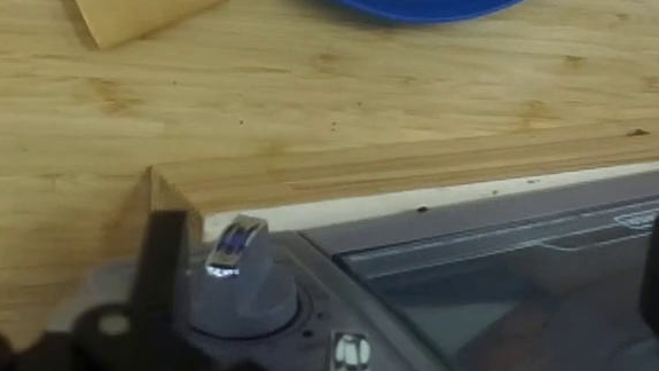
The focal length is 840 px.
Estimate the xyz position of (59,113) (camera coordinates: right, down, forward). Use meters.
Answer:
(-0.106, -0.028, 0.320)

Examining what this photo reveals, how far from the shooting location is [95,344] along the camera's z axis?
11.0 cm

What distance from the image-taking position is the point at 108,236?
1.134 ft

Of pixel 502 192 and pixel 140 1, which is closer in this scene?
pixel 140 1

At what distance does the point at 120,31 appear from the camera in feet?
1.028

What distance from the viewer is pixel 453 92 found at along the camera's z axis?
16.01 inches

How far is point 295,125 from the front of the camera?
14.65 inches

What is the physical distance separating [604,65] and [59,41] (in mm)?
279

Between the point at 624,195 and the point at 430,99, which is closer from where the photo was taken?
the point at 624,195

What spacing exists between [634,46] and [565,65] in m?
0.045

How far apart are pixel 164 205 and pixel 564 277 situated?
151 millimetres

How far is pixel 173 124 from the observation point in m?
0.344

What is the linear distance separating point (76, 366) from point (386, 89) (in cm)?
29.3

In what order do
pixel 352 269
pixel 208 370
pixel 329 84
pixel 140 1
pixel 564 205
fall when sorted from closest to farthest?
pixel 208 370 → pixel 352 269 → pixel 140 1 → pixel 564 205 → pixel 329 84

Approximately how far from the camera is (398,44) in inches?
15.11

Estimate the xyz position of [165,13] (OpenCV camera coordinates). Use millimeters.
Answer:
(-64, -67, 320)

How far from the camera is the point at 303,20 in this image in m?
0.358

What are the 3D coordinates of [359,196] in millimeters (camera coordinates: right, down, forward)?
(11, 4, 317)

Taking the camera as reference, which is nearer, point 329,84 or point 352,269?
point 352,269

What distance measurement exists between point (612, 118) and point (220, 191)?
0.796 ft

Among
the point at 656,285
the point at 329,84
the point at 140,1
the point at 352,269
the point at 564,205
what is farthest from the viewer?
the point at 329,84

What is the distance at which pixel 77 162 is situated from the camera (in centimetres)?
33.0

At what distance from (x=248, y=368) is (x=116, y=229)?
260mm
